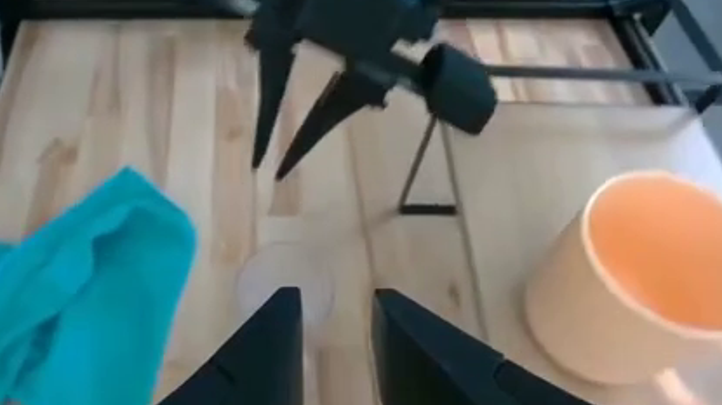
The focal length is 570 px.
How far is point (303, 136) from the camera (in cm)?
32.4
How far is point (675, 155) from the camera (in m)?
0.405
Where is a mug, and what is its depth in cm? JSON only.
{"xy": [653, 287], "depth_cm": 30.5}
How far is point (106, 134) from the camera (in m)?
0.580
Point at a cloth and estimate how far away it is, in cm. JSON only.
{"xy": [46, 312], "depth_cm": 44.7}
